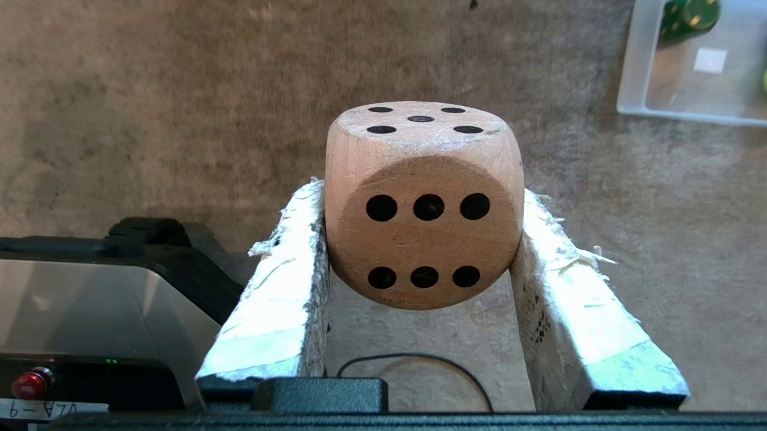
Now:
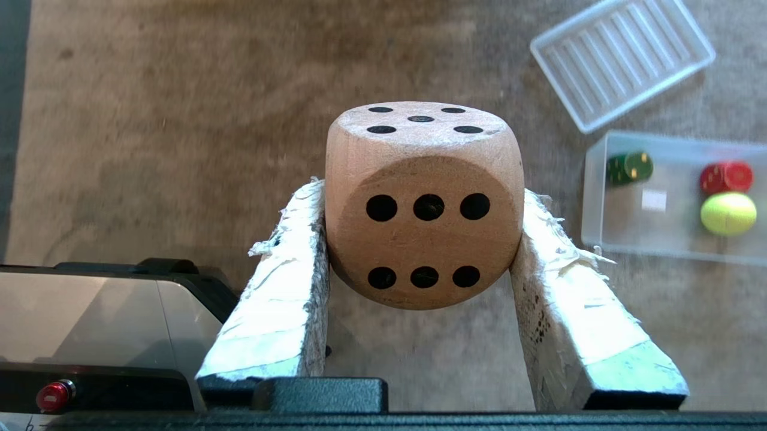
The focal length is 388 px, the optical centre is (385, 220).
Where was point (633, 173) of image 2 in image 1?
[694, 21]
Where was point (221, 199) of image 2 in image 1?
[200, 59]
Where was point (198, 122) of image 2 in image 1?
out of view
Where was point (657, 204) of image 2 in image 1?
[712, 66]
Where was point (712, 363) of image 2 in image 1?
[742, 246]
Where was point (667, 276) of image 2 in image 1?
[710, 152]
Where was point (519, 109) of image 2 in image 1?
out of view
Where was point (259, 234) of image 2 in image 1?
[247, 101]
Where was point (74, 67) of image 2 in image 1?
out of view
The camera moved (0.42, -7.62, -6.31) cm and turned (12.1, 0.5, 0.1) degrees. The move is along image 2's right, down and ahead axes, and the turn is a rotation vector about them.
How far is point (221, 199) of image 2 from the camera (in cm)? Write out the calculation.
In image 1: (200, 59)
Lens distortion: small
Corrected for the turn = (200, 59) rotated by (-12.1, -0.5, -0.1) degrees = (207, 148)
Parallax in y = 148 - 199 = -51 px
Pixels from centre = 148 - 220 = -72 px
Depth = (focal length × move down - pixels from centre × move ahead) / parallax = (388 × (-7.62) - (-72) × (-6.31)) / (-51) = (-2956.56 - 454.32) / (-51) = -3410.88 / (-51) = 66.9 cm
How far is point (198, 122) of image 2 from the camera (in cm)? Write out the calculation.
In image 1: out of view, so can't triangulate
Estimated depth ≈ 67.1 cm
